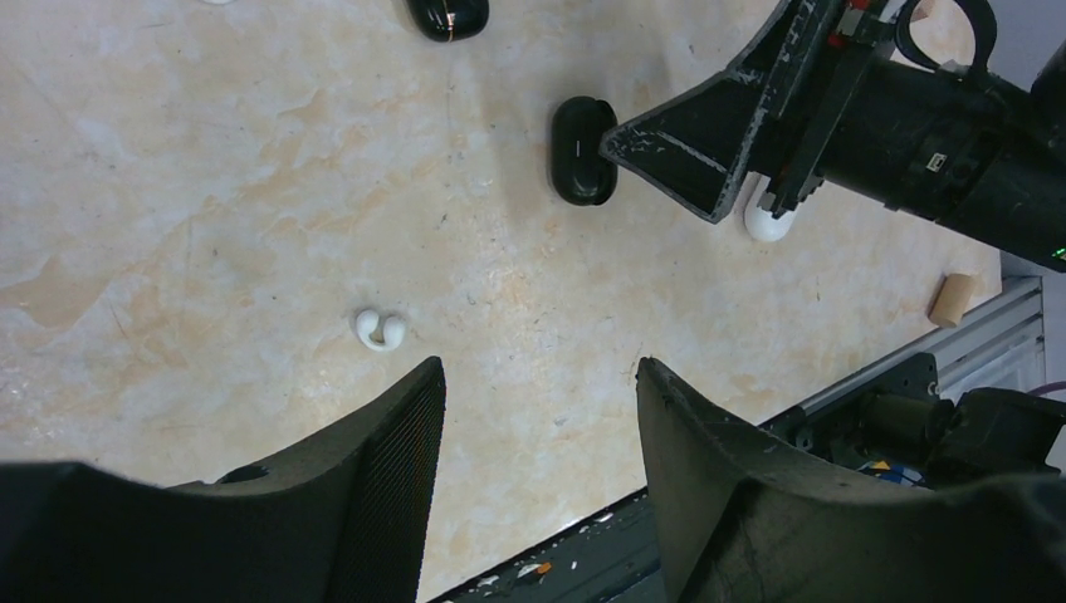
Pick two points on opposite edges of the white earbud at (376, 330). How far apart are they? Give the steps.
Real span ≈ 2.6 cm
Edge pixels: (356, 325), (403, 338)
Apparent span = √((403 - 356)² + (338 - 325)²) = 49 px
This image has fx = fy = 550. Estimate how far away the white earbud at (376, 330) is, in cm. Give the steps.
Depth = focal length · real span / apparent span = 550 · 2.6 / 49 = 29.2 cm
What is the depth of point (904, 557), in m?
0.046
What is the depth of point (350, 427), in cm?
9.6
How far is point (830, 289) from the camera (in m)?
0.477
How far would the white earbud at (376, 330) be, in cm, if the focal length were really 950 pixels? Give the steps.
Depth = focal length · real span / apparent span = 950 · 2.6 / 49 = 50.4 cm
